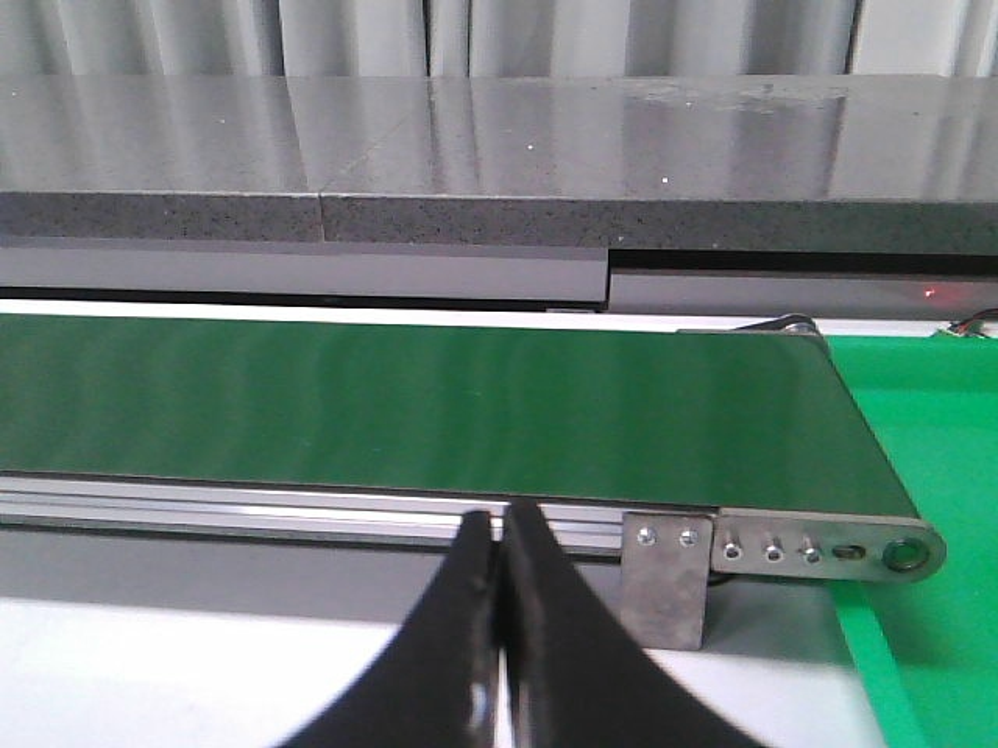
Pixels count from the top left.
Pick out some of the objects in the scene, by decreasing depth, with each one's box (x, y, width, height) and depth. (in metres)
- black cable: [947, 307, 51, 31], 0.536 m
- green rectangular panel: [0, 315, 914, 201], 0.333 m
- green mat: [833, 338, 165, 410], 0.300 m
- metal bracket: [621, 513, 93, 137], 0.289 m
- metal rail: [0, 474, 945, 109], 0.277 m

